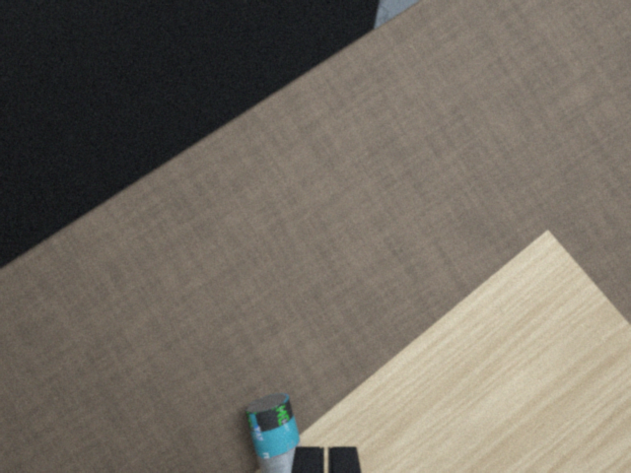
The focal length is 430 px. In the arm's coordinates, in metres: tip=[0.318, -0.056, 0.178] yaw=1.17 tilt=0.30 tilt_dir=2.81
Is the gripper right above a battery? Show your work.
Battery: pixel (273, 433)
Where the gripper would land: (329, 357)
Offset right in the picture ≈ -0.030 m
Offset up in the picture ≈ -0.033 m
Picture right, in the arm's axes = (cos(yaw), sin(yaw)) = (cos(1.17), sin(1.17)) = (0.390, 0.921)
Picture up, in the arm's axes = (-sin(yaw), cos(yaw)) = (-0.921, 0.390)
Move = offset right × picture right + offset up × picture up = -0.030 × (0.390, 0.921) + (-0.033) × (-0.921, 0.390) = (0.019, -0.041) m
New position = tip + move = (0.318, -0.056) + (0.019, -0.041) = (0.337, -0.097) m
Distance to move = √(0.019² + (-0.041)²) = 0.045 m
Lined up (within 0.02 m)? 0.045 ≥ 0.02, so no
